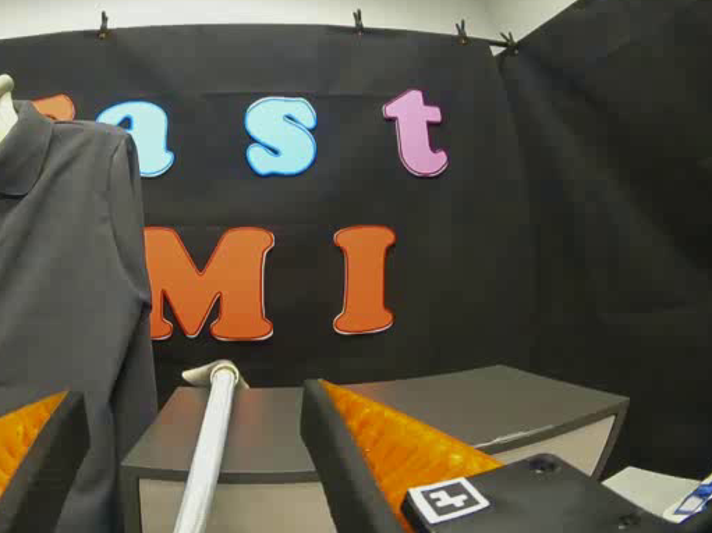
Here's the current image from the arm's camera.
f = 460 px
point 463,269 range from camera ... 1346 millimeters
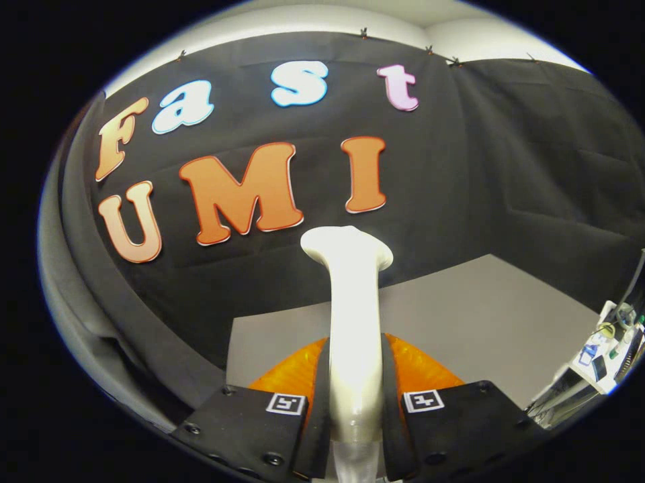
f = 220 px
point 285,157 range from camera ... 672 millimeters
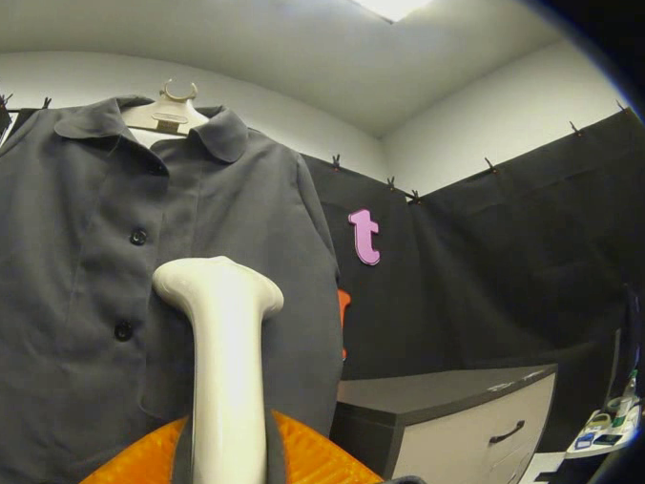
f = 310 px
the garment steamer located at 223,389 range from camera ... 114 millimeters
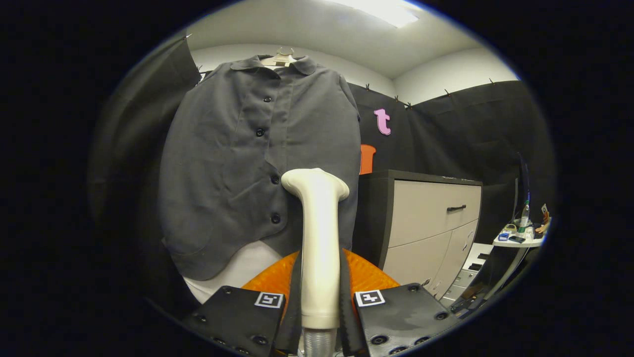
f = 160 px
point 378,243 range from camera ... 295 millimeters
